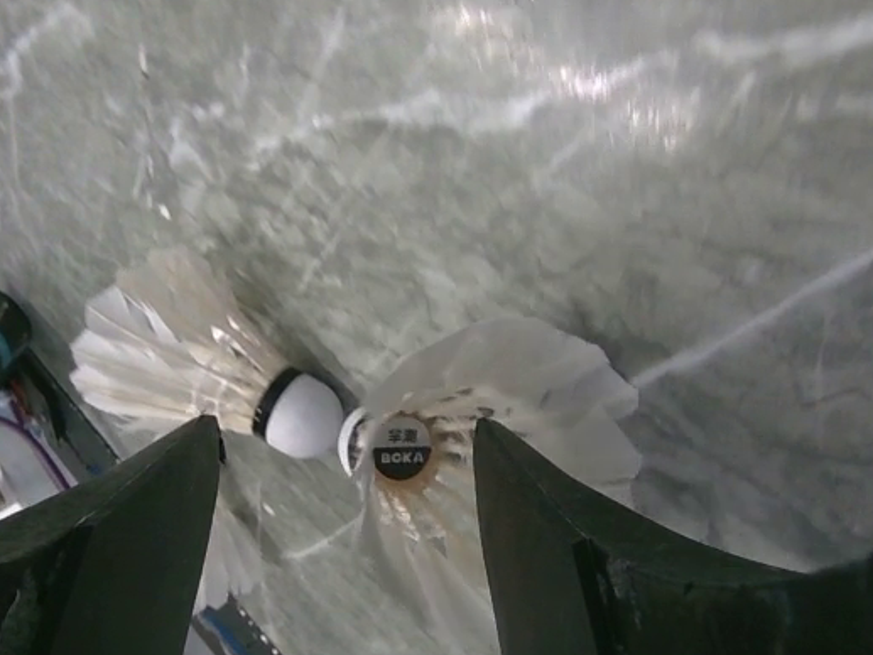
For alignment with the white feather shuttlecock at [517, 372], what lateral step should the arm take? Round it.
Right 4 centimetres
